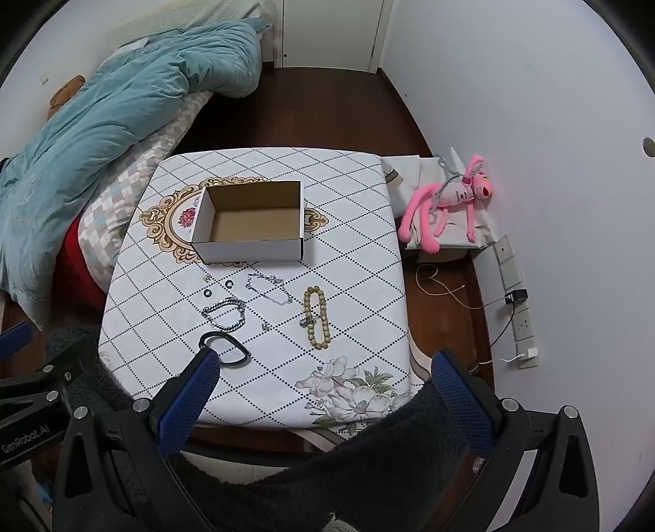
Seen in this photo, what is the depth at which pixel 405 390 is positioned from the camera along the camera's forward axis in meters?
0.35

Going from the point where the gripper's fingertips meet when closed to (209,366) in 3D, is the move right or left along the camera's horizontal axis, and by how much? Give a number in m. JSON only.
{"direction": "left", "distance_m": 0.051}

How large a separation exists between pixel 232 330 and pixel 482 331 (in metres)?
0.86

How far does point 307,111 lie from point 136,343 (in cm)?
154.0

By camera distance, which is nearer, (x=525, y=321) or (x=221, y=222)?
(x=221, y=222)

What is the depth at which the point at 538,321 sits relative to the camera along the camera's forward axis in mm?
535

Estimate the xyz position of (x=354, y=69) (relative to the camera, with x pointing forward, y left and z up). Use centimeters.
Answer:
(171.1, -26.1, 189.9)

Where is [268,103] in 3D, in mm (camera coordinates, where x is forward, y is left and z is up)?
(1360, 382, 1165)

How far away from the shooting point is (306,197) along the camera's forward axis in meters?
0.48

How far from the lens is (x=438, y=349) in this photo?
2.704ft

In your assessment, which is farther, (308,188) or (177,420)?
(308,188)

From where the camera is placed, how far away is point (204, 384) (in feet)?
0.30

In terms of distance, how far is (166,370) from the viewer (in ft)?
1.08

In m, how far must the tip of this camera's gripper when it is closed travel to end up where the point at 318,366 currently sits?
0.25

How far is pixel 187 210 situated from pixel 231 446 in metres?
0.46

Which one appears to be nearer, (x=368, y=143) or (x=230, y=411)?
(x=230, y=411)

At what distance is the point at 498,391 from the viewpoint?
67.5cm

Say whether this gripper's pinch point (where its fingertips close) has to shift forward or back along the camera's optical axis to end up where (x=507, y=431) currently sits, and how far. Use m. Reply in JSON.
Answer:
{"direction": "back", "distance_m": 0.079}

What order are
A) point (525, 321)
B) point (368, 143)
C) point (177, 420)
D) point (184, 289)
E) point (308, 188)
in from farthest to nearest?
point (368, 143), point (525, 321), point (308, 188), point (184, 289), point (177, 420)

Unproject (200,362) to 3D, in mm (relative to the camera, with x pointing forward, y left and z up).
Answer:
(92, 52, -35)

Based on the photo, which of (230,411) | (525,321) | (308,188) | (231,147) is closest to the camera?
(230,411)

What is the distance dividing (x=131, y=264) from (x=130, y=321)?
11.6cm

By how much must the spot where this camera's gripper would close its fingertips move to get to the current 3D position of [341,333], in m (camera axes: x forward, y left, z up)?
(0.254, -0.023, -0.049)

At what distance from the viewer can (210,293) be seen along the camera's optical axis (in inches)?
15.24

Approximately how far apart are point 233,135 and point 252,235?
112.3 cm

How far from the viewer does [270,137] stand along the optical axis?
1200mm

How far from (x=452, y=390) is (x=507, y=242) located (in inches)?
32.42
